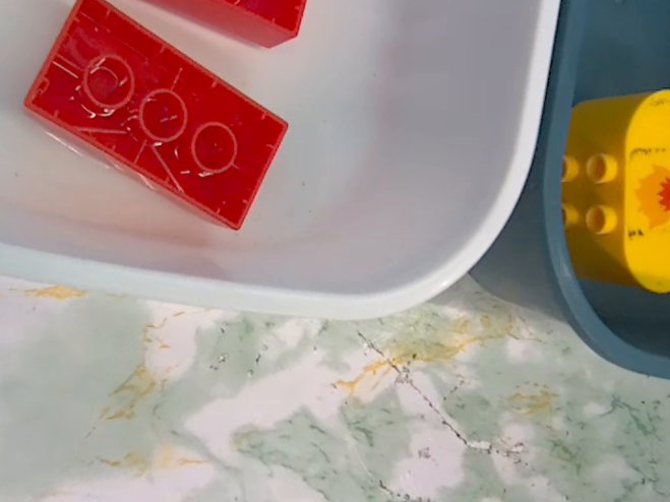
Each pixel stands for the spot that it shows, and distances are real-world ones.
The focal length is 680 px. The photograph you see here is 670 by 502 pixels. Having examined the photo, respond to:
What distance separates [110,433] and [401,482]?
0.11 metres

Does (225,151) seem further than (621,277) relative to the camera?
No

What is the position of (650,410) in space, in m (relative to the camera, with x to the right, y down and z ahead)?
(0.125, 0.060, 0.305)

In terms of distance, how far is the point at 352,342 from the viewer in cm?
23.6

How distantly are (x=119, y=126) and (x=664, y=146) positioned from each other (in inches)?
7.05

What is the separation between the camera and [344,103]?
0.22 meters

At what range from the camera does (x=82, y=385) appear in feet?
0.64

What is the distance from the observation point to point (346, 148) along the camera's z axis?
0.732ft

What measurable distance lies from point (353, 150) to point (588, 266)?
0.10 meters

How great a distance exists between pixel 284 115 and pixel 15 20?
0.08 metres

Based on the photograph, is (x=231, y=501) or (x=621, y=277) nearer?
(x=231, y=501)

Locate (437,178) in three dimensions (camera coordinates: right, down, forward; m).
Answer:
(0.027, -0.019, 0.195)

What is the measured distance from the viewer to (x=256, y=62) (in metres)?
0.21

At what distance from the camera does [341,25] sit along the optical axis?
0.722ft

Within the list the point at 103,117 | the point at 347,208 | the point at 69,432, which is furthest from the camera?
the point at 347,208

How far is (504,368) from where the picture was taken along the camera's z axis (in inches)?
10.54

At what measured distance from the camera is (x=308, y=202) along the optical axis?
21.9cm

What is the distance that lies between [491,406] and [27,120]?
188mm

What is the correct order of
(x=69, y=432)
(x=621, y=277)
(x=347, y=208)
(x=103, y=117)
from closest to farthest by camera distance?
1. (x=103, y=117)
2. (x=69, y=432)
3. (x=347, y=208)
4. (x=621, y=277)

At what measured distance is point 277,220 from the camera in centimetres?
21.3

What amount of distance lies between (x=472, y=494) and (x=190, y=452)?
0.11m

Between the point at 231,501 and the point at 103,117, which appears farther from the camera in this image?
the point at 231,501

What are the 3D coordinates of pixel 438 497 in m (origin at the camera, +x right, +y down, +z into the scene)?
(0.035, 0.082, 0.259)
